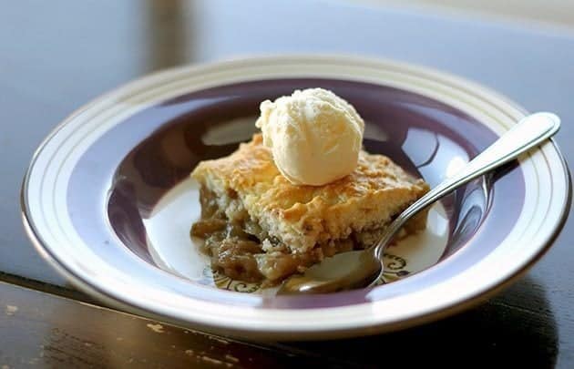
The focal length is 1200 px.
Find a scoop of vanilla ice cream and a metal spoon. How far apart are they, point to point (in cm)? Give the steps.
Scoop of vanilla ice cream: at (312, 136), depth ≈ 50.8 cm
Metal spoon: at (371, 258), depth ≈ 49.4 cm
Offset in the image plane ≈ 5.6 cm
Depth offset = 50.8 - 49.4 = 1.4 cm
Straight-line distance = sqrt(offset in the image plane^2 + depth offset^2) = sqrt(5.6^2 + 1.4^2) = 5.8 cm
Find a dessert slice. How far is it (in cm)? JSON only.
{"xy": [293, 212], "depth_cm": 49.9}
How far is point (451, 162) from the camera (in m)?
0.562
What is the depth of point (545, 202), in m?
0.480
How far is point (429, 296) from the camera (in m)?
0.432
